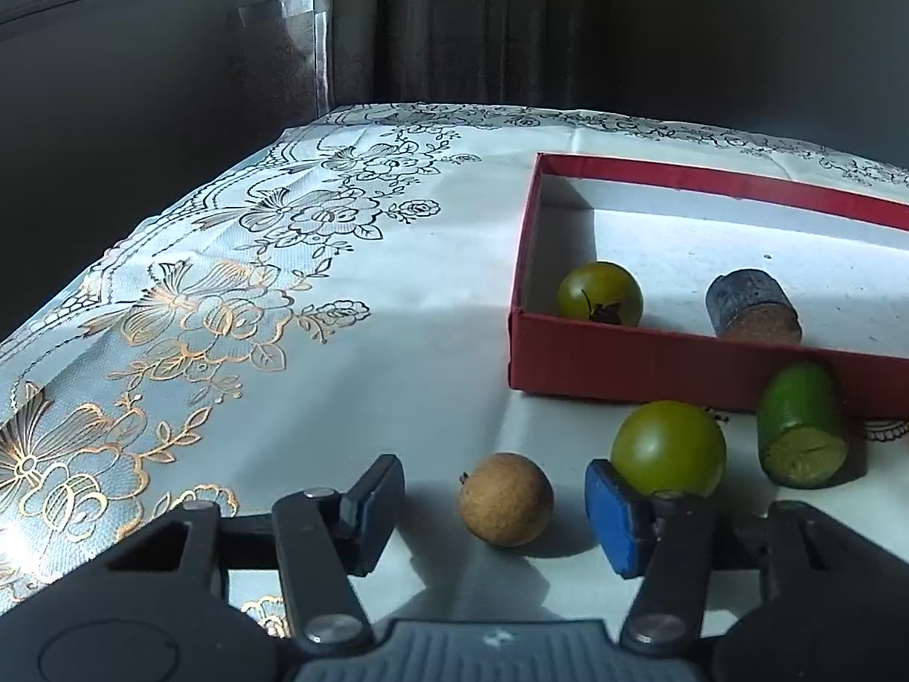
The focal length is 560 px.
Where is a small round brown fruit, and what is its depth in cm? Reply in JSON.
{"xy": [506, 499], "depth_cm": 13.9}
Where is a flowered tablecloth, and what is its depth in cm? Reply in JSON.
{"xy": [216, 326], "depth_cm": 22.9}
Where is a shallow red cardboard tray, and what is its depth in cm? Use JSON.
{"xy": [662, 367], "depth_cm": 18.1}
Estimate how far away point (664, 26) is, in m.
1.085
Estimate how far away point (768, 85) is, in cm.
102.8
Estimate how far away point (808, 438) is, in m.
0.151
